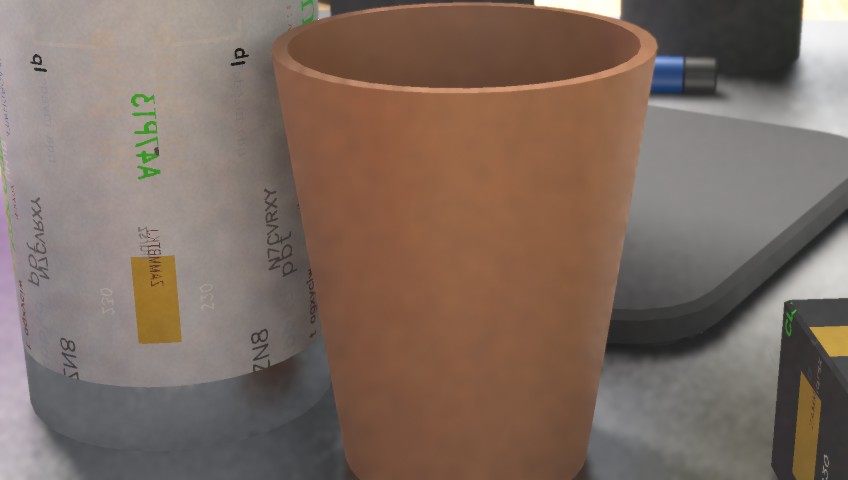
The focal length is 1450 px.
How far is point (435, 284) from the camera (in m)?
0.256
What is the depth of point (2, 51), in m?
0.284
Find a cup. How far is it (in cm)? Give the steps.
Position in the image: (465, 225)
Endpoints: (306, 241), (623, 241)
Span in pixels = 623 - 306 = 317 px
Actual span ≈ 6.0 cm
Depth = focal length × actual span / span in pixels = 1450 × 6.0 / 317 = 27.4 cm
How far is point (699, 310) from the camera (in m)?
0.346
